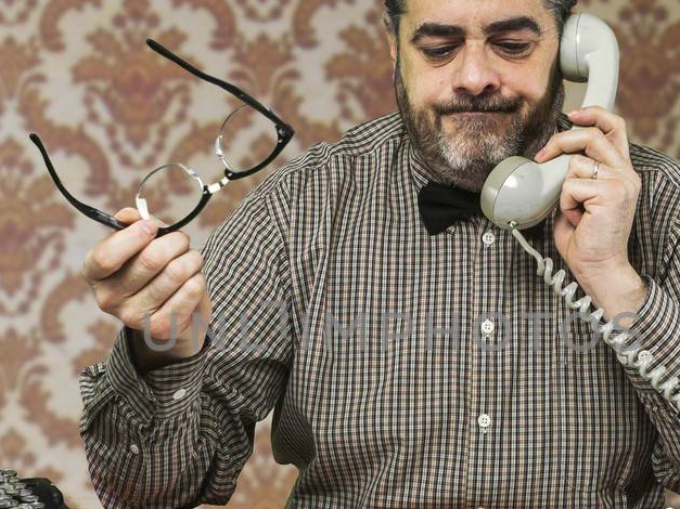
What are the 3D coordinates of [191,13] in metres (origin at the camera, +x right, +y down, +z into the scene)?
(-0.31, -0.50, 3.06)

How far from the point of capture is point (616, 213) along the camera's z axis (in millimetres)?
1713

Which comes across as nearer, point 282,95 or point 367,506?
point 367,506

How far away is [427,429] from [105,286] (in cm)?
60

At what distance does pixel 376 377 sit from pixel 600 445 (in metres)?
0.31

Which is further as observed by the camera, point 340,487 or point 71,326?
point 71,326

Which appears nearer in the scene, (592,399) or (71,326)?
(592,399)

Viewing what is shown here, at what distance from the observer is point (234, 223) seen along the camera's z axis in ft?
6.66

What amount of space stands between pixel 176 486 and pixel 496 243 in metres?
0.57

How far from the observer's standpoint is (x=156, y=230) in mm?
1456

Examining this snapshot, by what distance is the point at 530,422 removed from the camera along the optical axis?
1926 mm

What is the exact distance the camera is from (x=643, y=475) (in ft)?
6.42

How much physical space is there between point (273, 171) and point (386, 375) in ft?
1.23

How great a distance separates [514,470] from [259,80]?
1384mm

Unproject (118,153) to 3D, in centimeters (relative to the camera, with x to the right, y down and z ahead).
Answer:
(-47, -21, 310)

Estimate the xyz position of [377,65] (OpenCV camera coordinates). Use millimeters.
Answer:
(81, -397, 3071)

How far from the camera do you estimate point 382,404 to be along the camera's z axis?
1.94m

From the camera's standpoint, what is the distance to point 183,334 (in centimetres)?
161

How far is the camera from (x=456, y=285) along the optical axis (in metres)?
1.99

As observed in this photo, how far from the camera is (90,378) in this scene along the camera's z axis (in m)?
1.78

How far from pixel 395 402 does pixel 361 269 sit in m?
0.20
